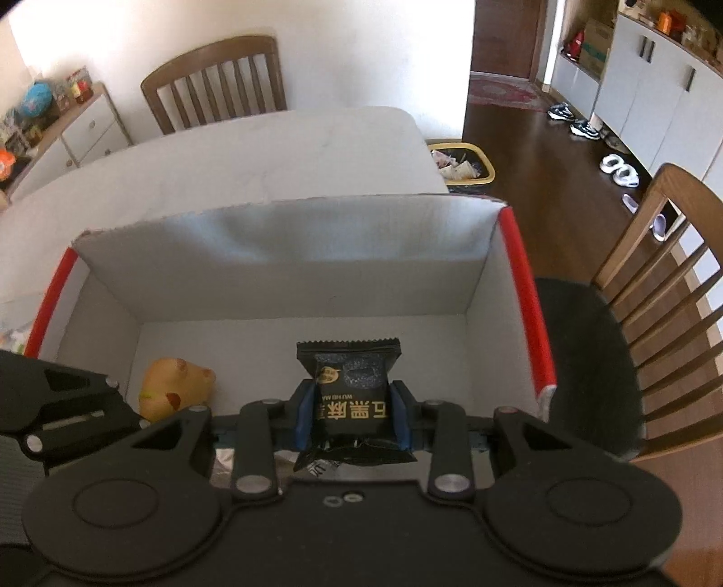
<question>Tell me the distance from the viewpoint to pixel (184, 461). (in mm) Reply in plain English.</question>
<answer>I'd estimate 59mm.</answer>
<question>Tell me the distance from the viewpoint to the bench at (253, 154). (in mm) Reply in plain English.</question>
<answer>I'd estimate 374mm.</answer>
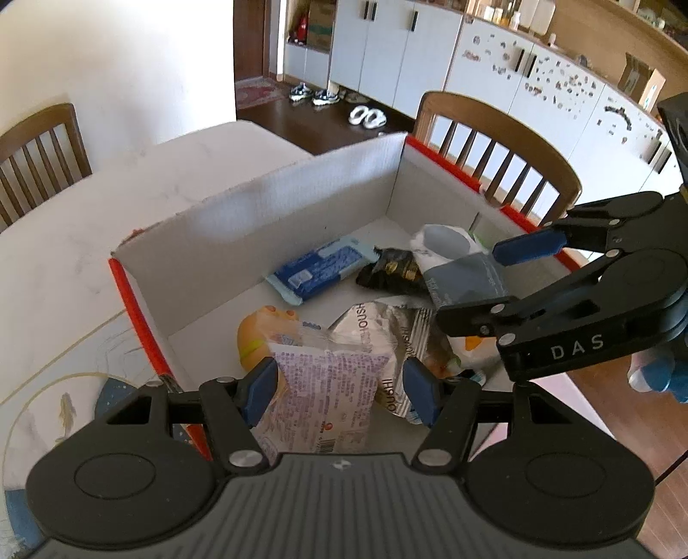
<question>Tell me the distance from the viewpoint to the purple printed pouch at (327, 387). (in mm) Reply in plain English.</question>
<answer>I'd estimate 160mm.</answer>
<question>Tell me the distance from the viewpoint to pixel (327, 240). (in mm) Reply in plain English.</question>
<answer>I'd estimate 319mm.</answer>
